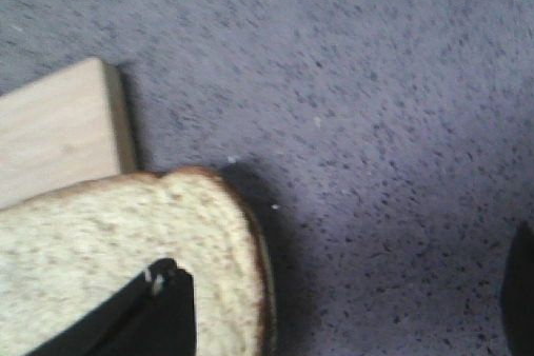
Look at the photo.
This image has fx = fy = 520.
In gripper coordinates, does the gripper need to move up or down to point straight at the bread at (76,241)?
Down.

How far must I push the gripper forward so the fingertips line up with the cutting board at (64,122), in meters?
Roughly 0.135 meters.

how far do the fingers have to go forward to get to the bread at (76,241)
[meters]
Roughly 0.084 meters.

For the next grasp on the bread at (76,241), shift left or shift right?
Left.

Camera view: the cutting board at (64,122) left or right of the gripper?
Left.

